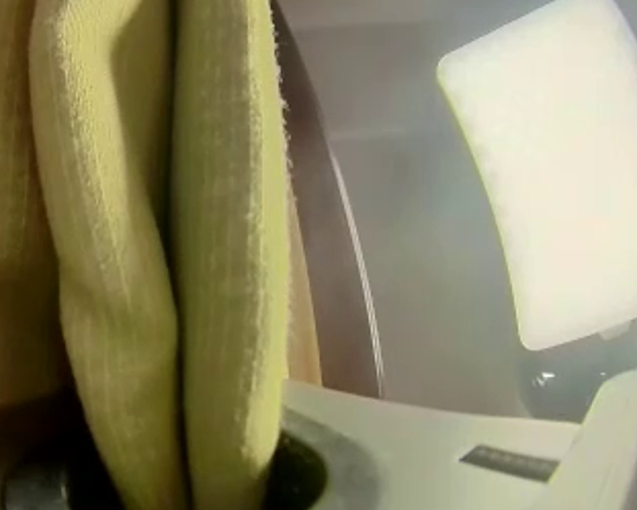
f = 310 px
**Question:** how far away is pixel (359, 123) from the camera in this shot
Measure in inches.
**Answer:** 45.5

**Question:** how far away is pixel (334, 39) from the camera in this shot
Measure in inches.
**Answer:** 50.3

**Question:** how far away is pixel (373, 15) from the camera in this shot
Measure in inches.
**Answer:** 51.9

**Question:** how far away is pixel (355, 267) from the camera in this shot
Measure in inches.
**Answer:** 14.9

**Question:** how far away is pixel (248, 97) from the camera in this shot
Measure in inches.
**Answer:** 2.2

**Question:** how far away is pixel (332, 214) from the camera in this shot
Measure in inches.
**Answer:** 15.4

